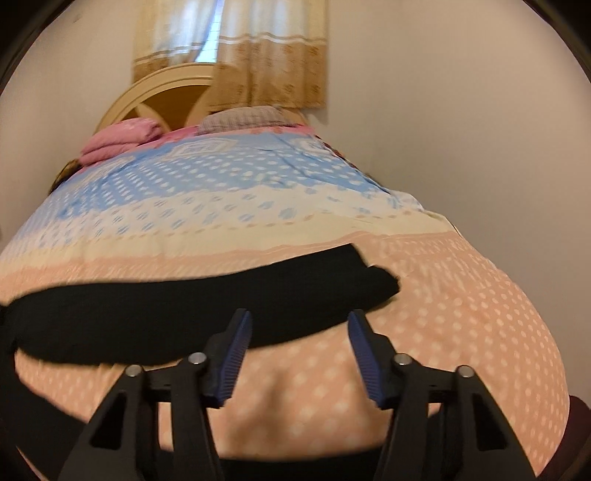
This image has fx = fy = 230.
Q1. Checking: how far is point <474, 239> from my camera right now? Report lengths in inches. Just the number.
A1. 35.4

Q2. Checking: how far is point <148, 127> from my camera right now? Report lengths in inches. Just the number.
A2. 42.0

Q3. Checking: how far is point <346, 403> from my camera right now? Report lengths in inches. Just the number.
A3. 5.7

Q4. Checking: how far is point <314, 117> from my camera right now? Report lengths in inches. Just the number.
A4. 61.9

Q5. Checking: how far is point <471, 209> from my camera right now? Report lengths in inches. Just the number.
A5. 34.4

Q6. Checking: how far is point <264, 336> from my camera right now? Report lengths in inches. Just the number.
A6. 8.1

